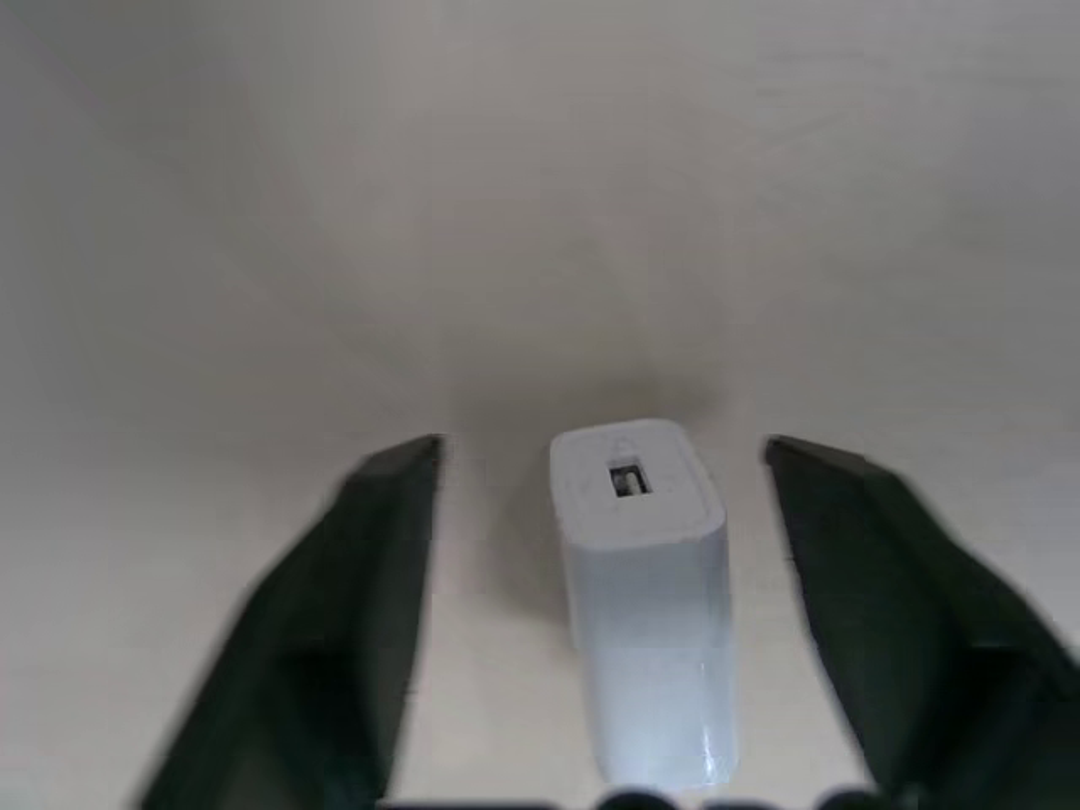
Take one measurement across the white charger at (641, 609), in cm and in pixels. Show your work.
True span: about 2.1 cm
Opposite edges: (571, 620), (730, 596)
Span in pixels = sqrt((730 - 571)^2 + (620 - 596)^2) = 161 px
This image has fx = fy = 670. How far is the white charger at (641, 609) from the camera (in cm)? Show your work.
Distance from the camera = focal length * true span / span in pixels = 670 * 2.1 / 161 = 8.7 cm
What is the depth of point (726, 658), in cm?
9.1
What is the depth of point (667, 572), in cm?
8.4
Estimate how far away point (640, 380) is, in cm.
11.3
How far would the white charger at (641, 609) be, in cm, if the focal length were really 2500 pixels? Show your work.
Distance from the camera = focal length * true span / span in pixels = 2500 * 2.1 / 161 = 32.6 cm
